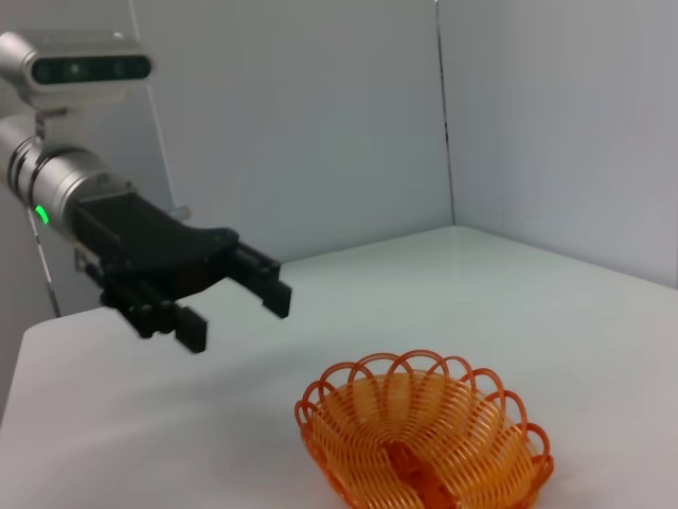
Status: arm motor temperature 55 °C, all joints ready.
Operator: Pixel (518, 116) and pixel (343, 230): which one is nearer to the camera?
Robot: pixel (518, 116)
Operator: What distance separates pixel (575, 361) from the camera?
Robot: 47.7 centimetres
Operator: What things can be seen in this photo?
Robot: A robot arm with a black gripper and a mounted camera, a woven basket with something red in it, a white table and grey panels are in view.
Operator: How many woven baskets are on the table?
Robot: One basket.
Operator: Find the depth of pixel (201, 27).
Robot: 76.0 centimetres
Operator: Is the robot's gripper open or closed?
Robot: The gripper is open.
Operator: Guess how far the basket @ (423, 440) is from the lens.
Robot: 38.6 centimetres
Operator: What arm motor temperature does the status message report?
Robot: The status message reports an arm motor temperature of 55 °C.
